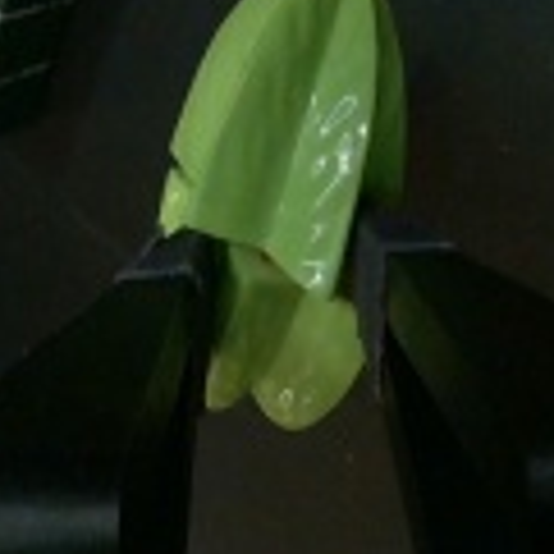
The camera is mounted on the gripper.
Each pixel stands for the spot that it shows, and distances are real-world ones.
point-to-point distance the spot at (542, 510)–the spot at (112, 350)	5 centimetres.
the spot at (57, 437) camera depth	8 centimetres.
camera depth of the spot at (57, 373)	9 centimetres.
